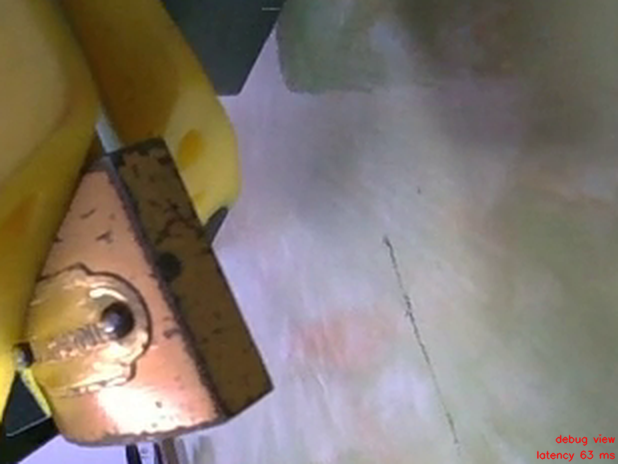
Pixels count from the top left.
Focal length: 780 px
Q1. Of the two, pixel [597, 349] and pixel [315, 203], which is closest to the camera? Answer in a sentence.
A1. Between pixel [597, 349] and pixel [315, 203], the lens is nearest to pixel [597, 349].

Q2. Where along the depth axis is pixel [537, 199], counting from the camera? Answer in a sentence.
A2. Pixel [537, 199] has a depth from the camera of 8.8 cm.

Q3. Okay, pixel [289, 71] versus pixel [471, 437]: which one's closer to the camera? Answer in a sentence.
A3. In the depth comparison of pixel [289, 71] and pixel [471, 437], the closer one is pixel [471, 437].

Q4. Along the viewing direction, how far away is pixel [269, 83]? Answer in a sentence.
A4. Pixel [269, 83] has a depth from the camera of 19.4 cm.

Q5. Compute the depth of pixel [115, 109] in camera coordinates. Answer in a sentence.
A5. Relative to the camera, pixel [115, 109] sits at a depth of 7.2 cm.

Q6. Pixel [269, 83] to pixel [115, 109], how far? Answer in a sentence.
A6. The segment joining pixel [269, 83] and pixel [115, 109] has a length of 12.4 cm.

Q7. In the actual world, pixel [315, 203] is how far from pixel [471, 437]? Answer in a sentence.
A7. A string stretched from pixel [315, 203] to pixel [471, 437] would measure 7.2 cm.

